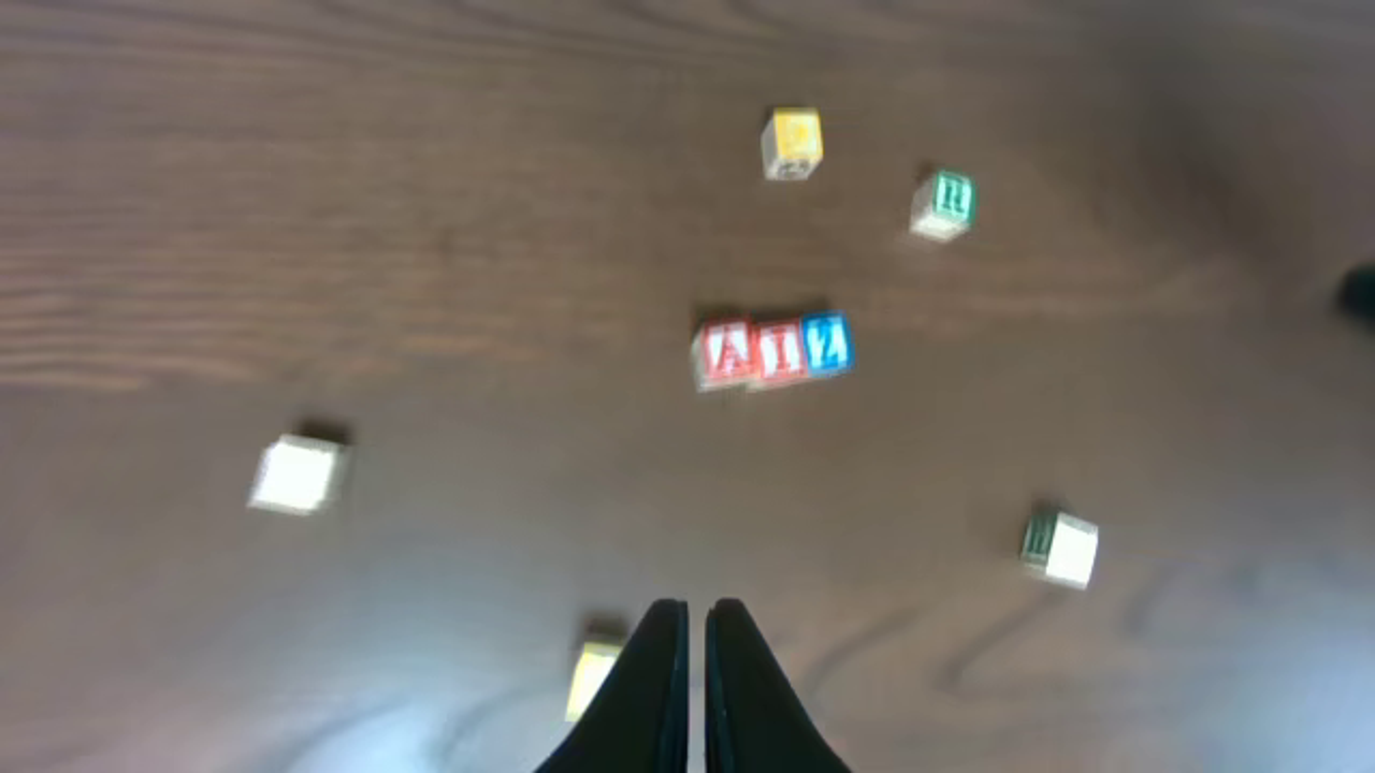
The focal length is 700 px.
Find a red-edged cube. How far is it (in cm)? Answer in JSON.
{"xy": [722, 344], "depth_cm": 40.7}
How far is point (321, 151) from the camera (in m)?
0.409
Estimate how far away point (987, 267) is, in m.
0.483
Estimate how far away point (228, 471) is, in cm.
37.7
